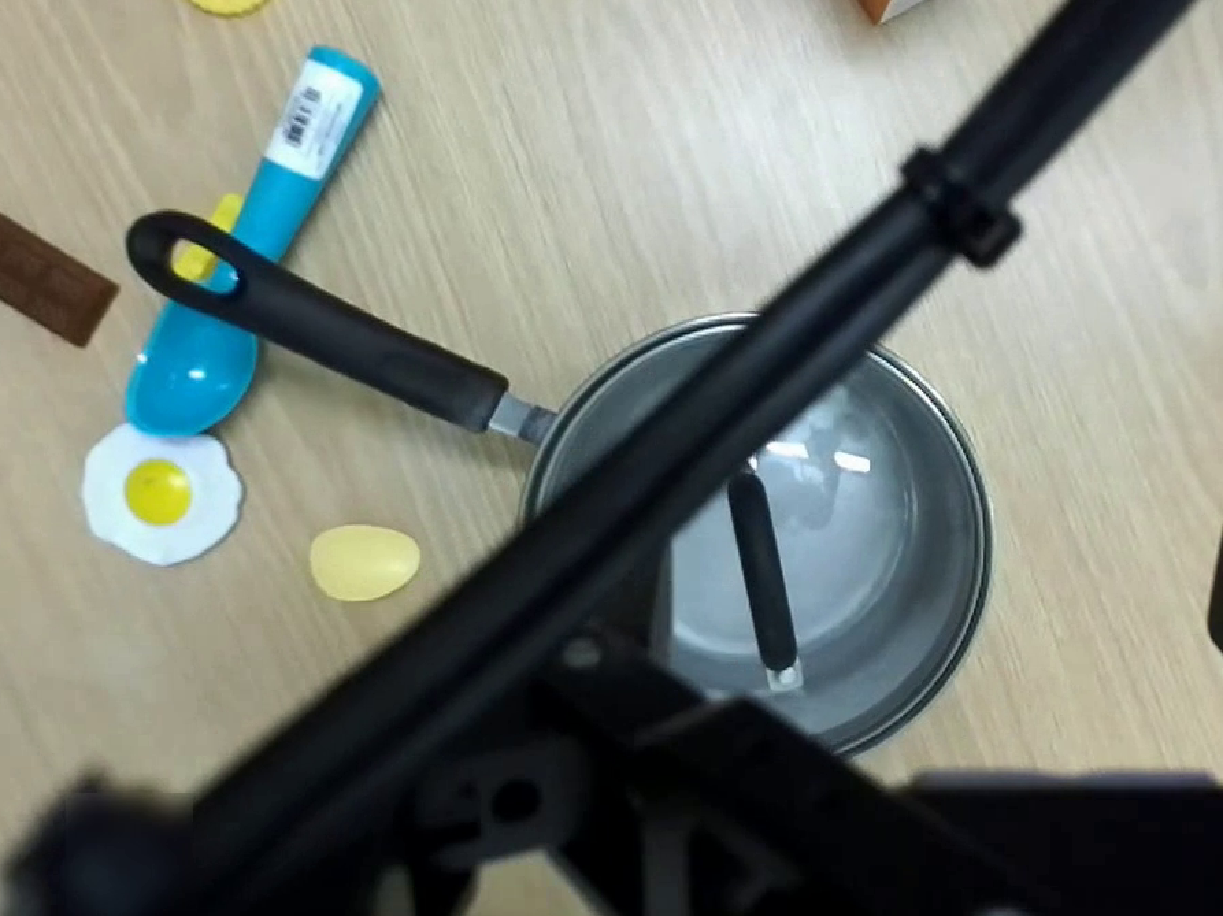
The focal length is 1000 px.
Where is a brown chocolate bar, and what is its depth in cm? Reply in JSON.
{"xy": [28, 275], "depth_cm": 43.6}
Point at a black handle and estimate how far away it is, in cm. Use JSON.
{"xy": [760, 568], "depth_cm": 32.5}
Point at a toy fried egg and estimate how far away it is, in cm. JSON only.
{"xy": [204, 514], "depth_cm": 45.3}
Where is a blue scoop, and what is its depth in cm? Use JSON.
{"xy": [280, 206], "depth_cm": 41.9}
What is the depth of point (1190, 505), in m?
0.47
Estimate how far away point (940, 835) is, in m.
0.08
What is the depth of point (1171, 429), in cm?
47.0
